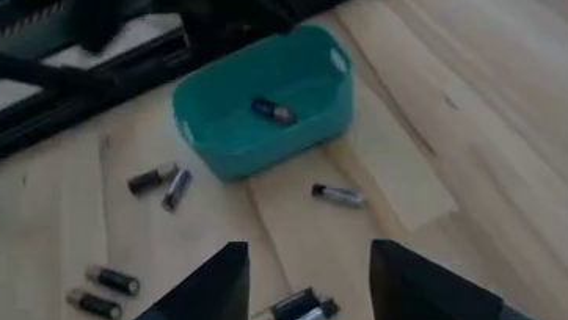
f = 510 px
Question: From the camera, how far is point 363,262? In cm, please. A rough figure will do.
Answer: 36 cm

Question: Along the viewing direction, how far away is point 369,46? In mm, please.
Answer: 523 mm

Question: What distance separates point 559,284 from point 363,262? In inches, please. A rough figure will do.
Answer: 5 in

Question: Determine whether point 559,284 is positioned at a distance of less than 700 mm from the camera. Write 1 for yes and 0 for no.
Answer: 1

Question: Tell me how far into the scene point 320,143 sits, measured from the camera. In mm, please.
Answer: 451 mm

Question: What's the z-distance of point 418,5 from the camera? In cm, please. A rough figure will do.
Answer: 55 cm

